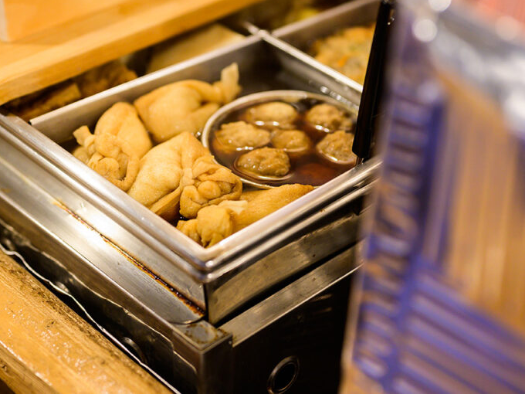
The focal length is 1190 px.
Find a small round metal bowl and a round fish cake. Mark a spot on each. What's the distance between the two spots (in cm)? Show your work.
Small round metal bowl: pixel (255, 101), depth ≈ 91.3 cm
Round fish cake: pixel (240, 136), depth ≈ 87.6 cm
Offset in the image plane ≈ 2.9 cm
Depth offset = 91.3 − 87.6 = 3.7 cm
Distance = √(offset in the image plane² + depth offset²) = √(2.9² + 3.7²) = 4.7 cm
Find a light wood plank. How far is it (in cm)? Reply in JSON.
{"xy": [149, 11], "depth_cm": 94.5}
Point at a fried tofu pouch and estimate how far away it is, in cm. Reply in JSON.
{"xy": [238, 214], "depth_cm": 78.7}
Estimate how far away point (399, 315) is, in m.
0.554
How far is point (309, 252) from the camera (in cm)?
78.6
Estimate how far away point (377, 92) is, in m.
0.754
